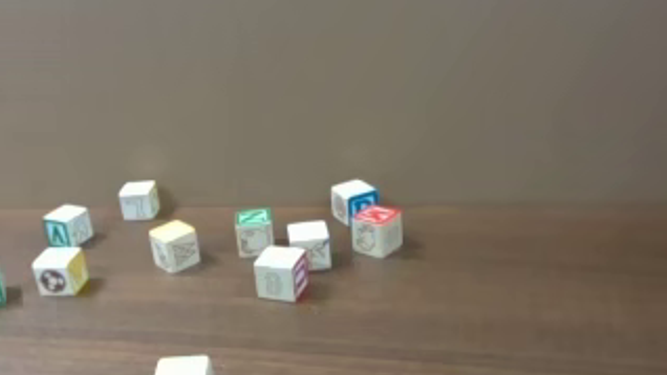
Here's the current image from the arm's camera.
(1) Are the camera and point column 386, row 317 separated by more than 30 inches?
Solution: no
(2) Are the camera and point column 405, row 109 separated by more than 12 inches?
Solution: yes
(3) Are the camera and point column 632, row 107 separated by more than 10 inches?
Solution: yes
